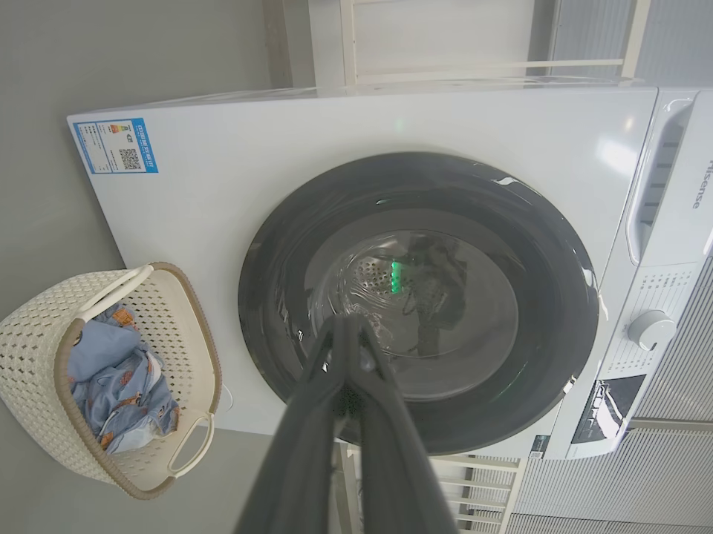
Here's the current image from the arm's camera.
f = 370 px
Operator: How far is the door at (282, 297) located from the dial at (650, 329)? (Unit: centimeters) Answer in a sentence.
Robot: The 3D distance between the door at (282, 297) and the dial at (650, 329) comes to 47.6 cm.
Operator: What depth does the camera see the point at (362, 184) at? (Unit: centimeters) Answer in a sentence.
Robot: In this image, the depth of the point at (362, 184) is roughly 41.0 cm.
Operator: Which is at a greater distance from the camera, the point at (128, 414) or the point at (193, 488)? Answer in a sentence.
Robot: As for the point at (128, 414) and the point at (193, 488), the farther away is the point at (193, 488).
